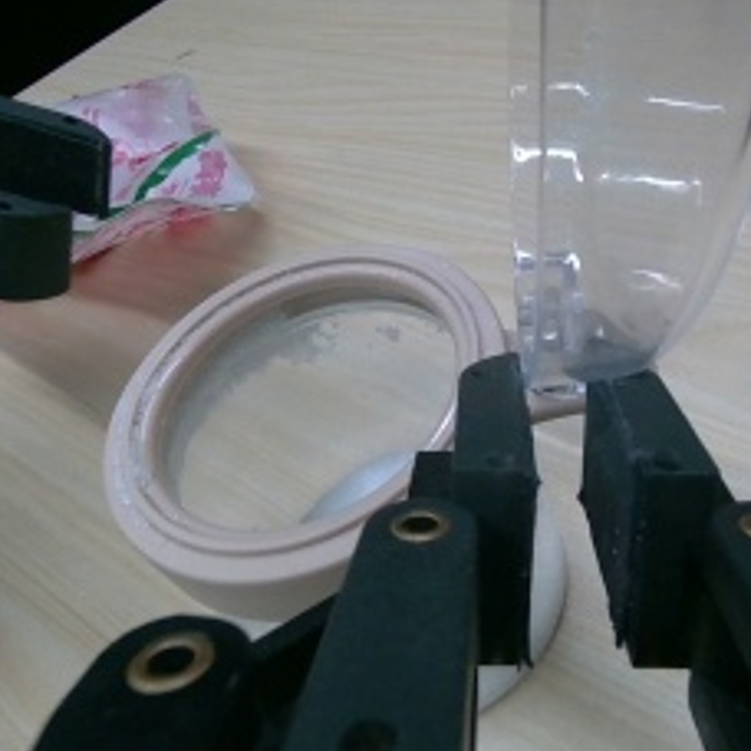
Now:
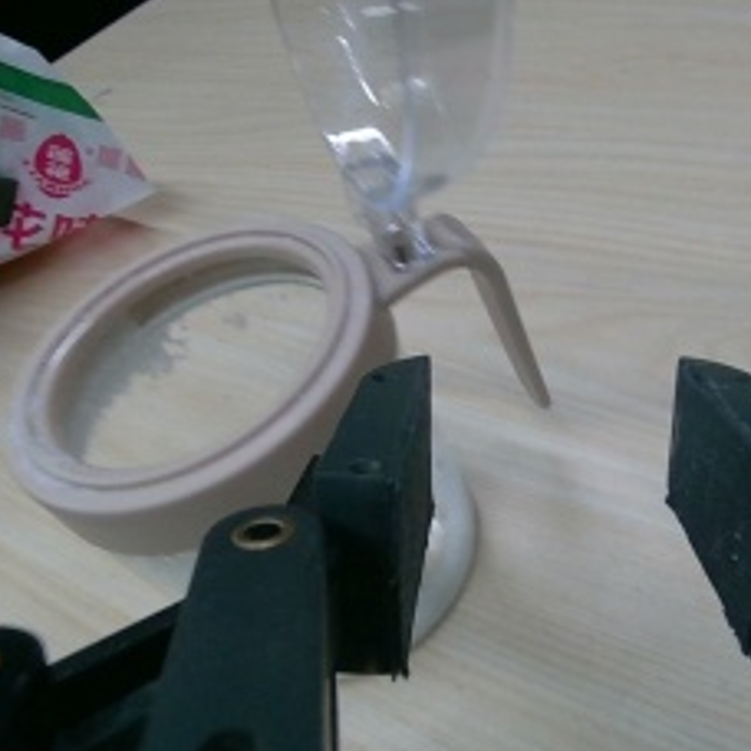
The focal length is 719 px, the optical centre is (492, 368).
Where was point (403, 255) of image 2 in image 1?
moved
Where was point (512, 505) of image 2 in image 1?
hidden
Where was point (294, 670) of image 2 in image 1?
on the gripper
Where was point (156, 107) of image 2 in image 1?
[241, 71]
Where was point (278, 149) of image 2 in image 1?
[369, 124]
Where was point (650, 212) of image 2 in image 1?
out of view
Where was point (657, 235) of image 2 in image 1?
out of view
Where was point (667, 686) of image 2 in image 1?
out of view
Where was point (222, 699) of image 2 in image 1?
on the gripper
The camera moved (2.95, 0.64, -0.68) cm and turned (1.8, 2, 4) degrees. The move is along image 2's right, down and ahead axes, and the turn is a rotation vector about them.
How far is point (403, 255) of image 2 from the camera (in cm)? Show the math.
Same point in image 1: it moved, so can't triangulate
Estimated depth ≈ 14.9 cm
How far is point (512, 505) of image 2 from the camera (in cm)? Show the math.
Same point in image 1: hidden, so can't triangulate
Estimated depth ≈ 21.1 cm
